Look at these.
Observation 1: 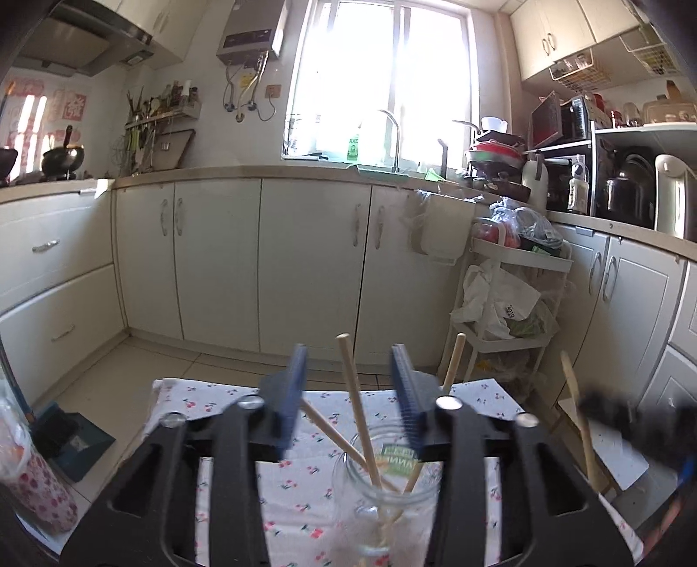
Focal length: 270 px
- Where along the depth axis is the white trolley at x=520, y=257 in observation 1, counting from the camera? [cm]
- About 64.3 cm
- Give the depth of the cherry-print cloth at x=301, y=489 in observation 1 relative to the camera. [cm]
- About 20.4 cm
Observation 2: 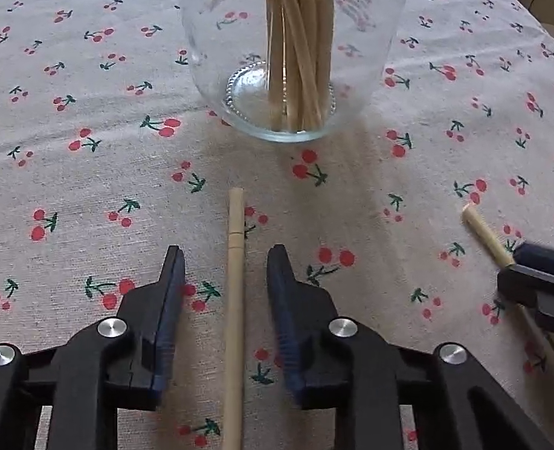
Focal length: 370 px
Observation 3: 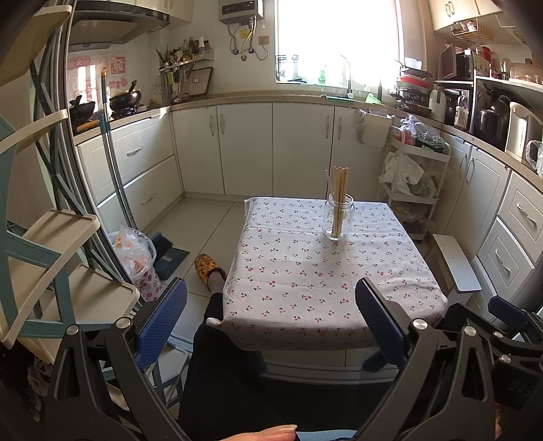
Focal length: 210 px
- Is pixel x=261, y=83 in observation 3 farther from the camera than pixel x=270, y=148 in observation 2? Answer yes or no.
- Yes
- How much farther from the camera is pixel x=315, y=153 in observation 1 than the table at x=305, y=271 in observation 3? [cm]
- 88.4 cm
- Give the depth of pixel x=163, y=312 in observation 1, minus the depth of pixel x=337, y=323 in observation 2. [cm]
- 89.1 cm
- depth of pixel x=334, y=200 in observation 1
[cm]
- About 85.9 cm
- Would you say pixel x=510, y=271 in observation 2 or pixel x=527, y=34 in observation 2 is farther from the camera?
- Pixel x=527, y=34 in observation 2
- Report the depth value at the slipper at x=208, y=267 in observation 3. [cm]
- About 94.2 cm
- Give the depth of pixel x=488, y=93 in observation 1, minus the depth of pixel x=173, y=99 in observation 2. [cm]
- 100.8 cm
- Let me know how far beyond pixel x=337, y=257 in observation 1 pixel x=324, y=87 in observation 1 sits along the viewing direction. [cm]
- About 35.4 cm
